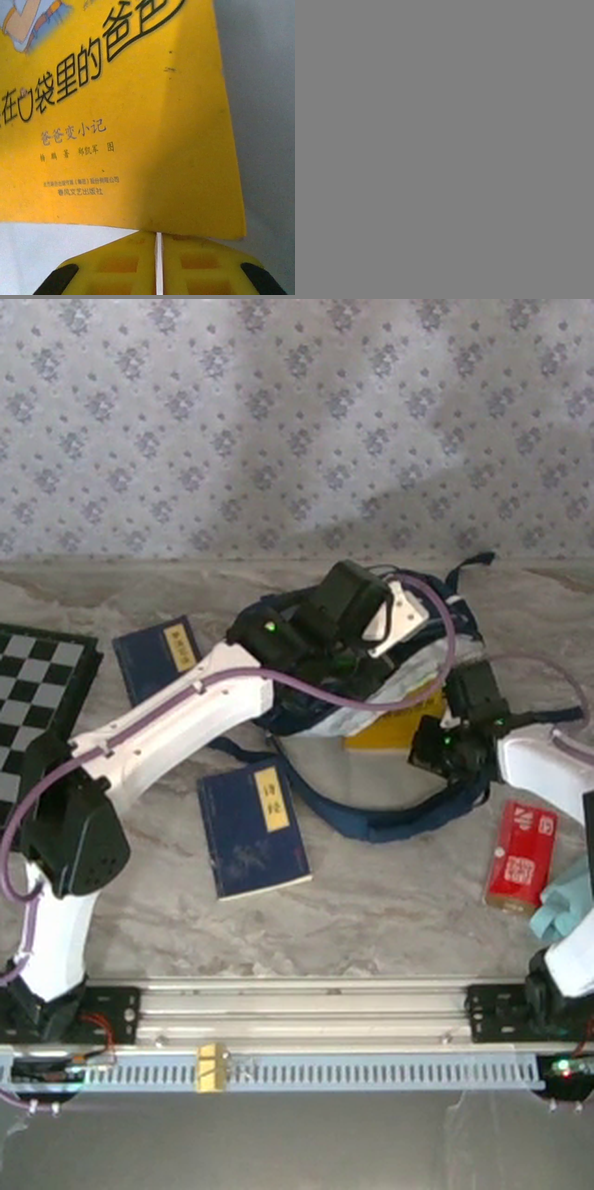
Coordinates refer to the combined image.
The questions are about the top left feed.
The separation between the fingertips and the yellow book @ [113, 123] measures 48 millimetres.
